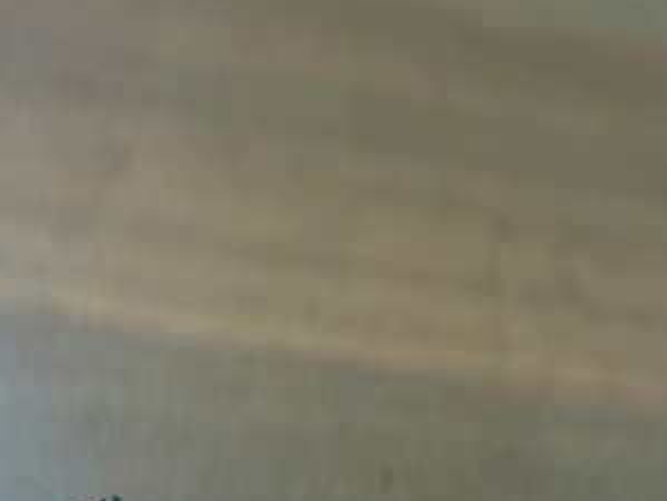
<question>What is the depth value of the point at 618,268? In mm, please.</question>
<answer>I'd say 334 mm.</answer>
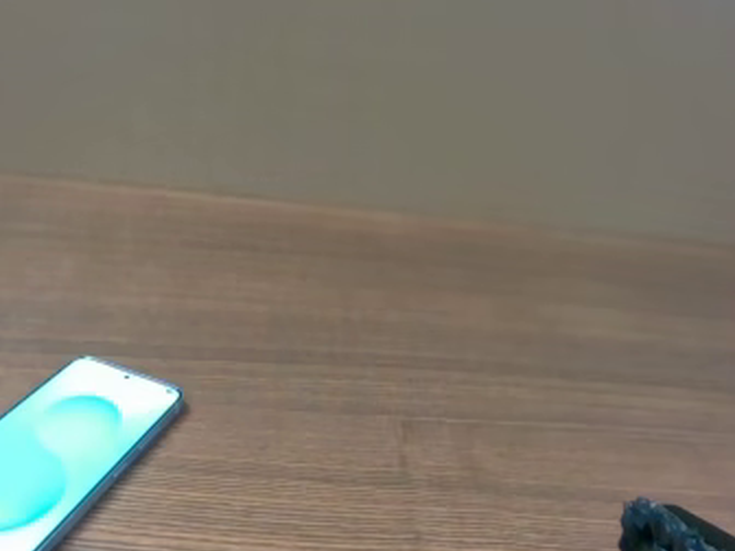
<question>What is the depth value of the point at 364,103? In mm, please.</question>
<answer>I'd say 595 mm.</answer>
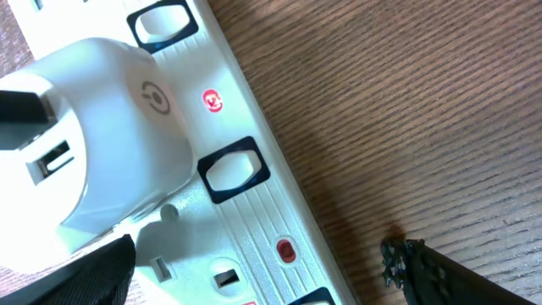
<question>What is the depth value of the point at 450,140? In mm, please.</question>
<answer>I'd say 91 mm.</answer>
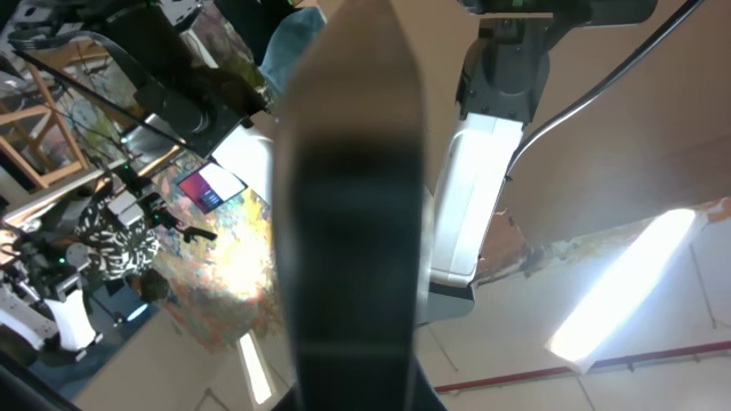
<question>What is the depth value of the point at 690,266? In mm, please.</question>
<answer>I'd say 2192 mm.</answer>
